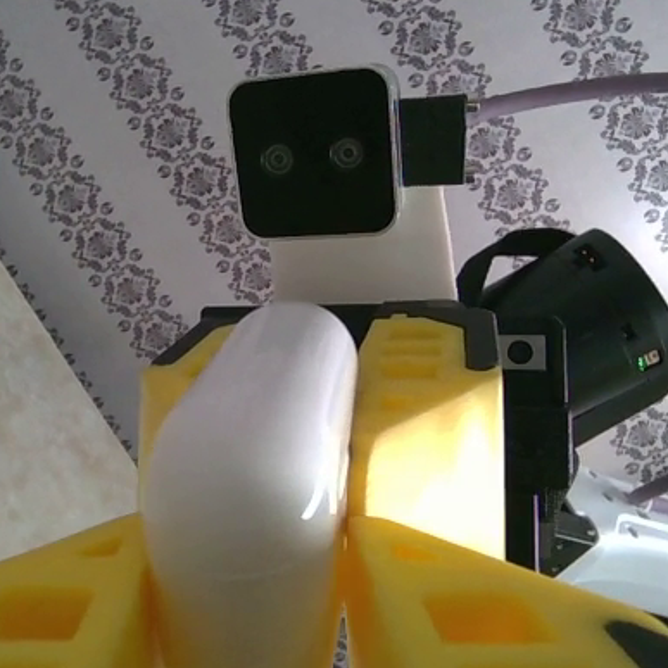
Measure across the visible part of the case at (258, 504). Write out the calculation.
True span ≈ 2.4 cm
Endpoints: (143, 494), (342, 512)
Span in pixels = √((342 - 143)² + (512 - 494)²) = 200 px
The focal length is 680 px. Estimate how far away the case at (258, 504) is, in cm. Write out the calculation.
Depth = focal length × true span / span in pixels = 680 × 2.4 / 200 = 8.2 cm
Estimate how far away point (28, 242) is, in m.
0.76
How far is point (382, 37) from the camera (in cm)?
66.2
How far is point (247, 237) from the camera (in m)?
0.73
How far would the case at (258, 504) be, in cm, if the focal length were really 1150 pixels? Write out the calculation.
Depth = focal length × true span / span in pixels = 1150 × 2.4 / 200 = 13.8 cm
